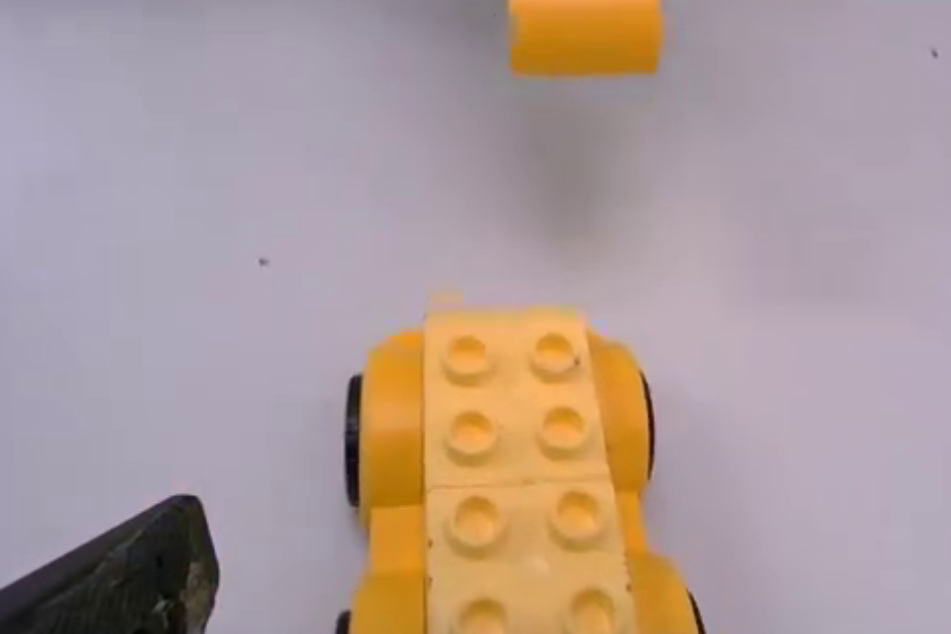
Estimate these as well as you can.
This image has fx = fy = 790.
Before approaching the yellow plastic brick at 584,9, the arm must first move 0.3 centimeters left and 4.6 centimeters up.
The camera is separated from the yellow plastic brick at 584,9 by 16.3 centimeters.
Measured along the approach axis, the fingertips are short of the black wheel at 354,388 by 5.5 centimeters.
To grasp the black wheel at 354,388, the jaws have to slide left.
